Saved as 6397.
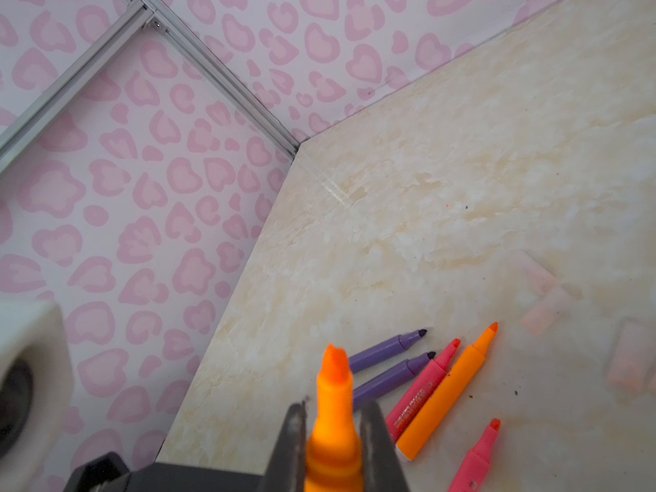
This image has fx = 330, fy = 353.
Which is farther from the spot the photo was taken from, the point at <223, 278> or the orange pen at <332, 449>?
point at <223, 278>
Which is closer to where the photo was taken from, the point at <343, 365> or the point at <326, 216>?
point at <343, 365>
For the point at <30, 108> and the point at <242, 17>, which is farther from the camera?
point at <242, 17>
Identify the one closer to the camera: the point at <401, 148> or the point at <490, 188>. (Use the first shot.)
point at <490, 188>
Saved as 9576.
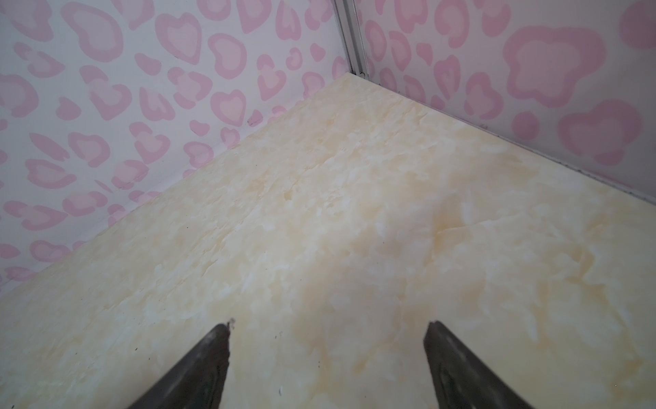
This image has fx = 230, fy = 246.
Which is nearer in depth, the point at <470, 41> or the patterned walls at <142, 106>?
point at <470, 41>
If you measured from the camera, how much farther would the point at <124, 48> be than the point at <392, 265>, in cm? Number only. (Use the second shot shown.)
16.9
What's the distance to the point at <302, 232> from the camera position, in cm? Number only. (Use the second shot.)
28.3
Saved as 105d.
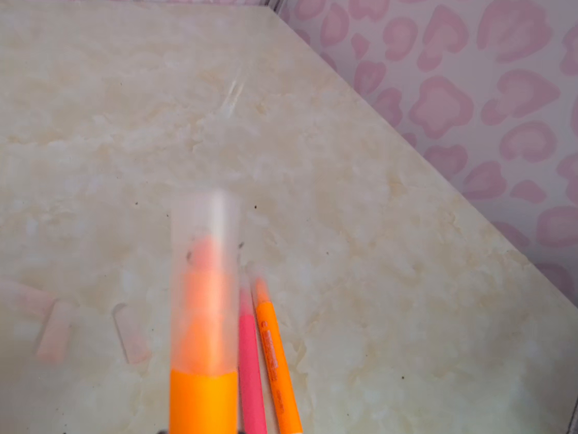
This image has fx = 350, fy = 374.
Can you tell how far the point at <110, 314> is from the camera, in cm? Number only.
22.3
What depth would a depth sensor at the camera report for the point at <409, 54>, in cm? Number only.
66.9
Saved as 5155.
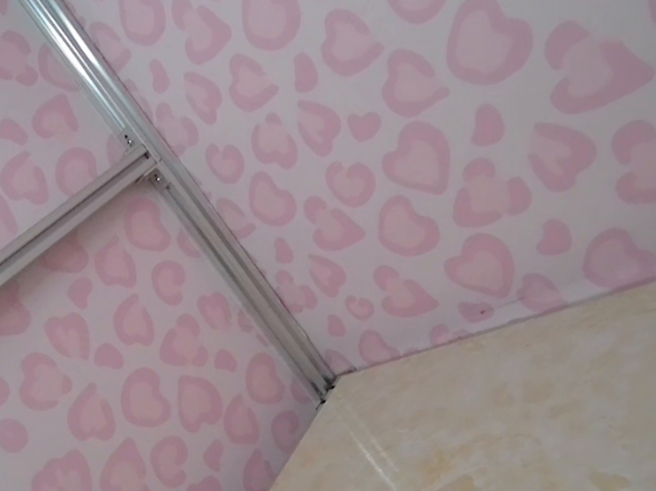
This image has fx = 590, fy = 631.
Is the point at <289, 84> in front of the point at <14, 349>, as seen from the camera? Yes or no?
no
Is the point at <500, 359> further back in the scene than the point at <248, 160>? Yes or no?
no
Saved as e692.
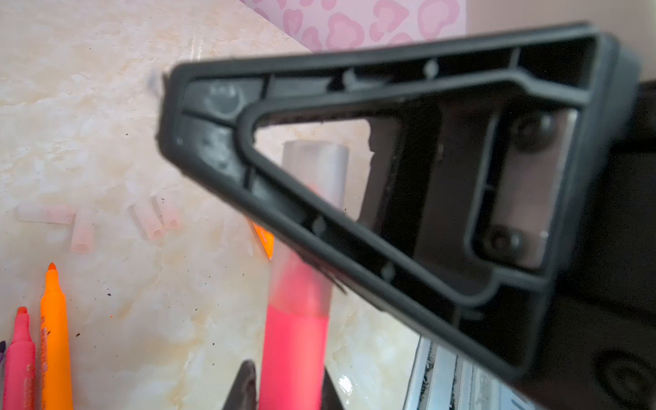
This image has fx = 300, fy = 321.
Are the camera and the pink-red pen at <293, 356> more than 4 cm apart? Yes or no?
yes
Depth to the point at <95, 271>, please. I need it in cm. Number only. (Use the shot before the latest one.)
71.0
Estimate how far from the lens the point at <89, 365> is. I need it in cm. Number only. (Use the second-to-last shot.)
66.3
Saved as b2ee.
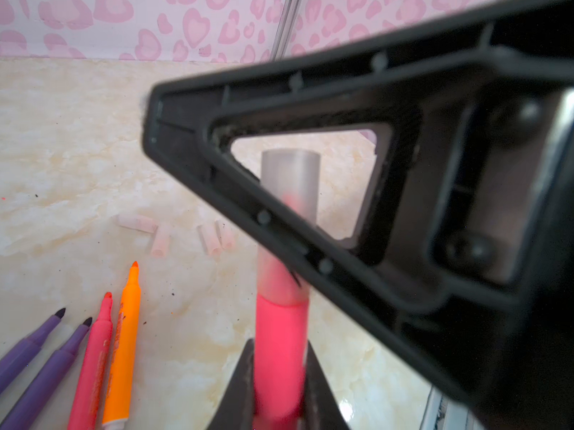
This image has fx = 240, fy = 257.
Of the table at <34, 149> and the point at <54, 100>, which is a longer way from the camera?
point at <54, 100>
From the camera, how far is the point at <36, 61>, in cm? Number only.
36.7
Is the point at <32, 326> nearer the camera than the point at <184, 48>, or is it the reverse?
point at <32, 326>
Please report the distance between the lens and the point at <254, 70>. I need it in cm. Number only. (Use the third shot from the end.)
71.2
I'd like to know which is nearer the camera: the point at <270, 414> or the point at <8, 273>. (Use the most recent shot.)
point at <270, 414>
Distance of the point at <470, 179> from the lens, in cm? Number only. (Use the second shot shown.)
24.2
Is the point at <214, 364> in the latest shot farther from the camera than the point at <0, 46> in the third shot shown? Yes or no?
no
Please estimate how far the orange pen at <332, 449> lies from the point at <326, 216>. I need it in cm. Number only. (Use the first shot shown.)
47.6
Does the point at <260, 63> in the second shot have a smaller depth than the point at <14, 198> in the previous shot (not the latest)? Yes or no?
no
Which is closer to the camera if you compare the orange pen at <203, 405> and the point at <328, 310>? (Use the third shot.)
orange pen at <203, 405>
